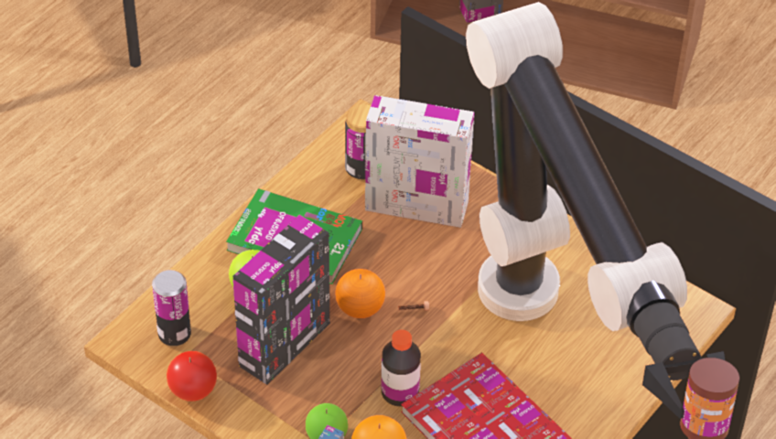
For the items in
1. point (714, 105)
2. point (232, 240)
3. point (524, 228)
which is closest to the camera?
point (524, 228)

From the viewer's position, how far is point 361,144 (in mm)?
3322

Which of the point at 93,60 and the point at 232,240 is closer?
the point at 232,240

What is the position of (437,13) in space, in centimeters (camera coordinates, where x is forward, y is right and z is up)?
(487.3, 12.3, 50.8)

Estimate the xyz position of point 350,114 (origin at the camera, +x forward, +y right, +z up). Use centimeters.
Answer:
(331.3, -6.4, 17.5)

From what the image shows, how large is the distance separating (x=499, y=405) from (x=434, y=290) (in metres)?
0.265

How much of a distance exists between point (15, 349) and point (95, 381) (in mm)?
196

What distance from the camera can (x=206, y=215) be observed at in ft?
14.558

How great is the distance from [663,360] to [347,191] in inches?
32.27

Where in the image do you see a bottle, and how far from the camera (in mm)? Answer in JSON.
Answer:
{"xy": [400, 369], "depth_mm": 3006}

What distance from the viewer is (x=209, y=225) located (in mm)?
4418

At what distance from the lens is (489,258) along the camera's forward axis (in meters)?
3.235

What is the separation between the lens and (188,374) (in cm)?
302.8

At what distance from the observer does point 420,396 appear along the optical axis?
10.056 ft

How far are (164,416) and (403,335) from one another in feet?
3.928

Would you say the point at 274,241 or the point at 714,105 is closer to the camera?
the point at 274,241

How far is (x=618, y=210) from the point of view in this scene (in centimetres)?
285.4

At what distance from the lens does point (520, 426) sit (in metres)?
3.030
